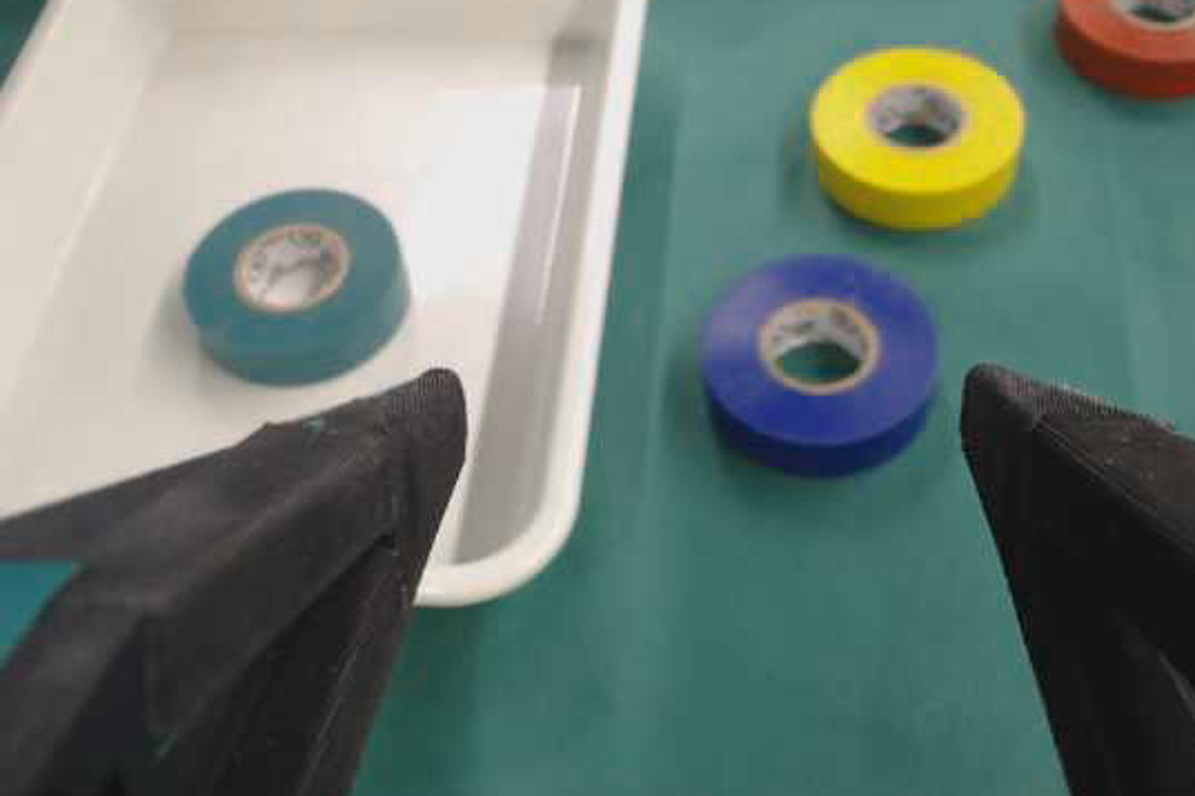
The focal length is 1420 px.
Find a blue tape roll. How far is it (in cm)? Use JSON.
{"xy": [808, 428], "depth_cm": 42.4}
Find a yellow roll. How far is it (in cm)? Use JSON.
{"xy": [917, 127], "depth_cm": 52.3}
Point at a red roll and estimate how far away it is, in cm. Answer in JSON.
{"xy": [1160, 14], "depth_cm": 54.5}
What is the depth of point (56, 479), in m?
0.444
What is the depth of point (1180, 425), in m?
0.439
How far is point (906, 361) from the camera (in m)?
0.437
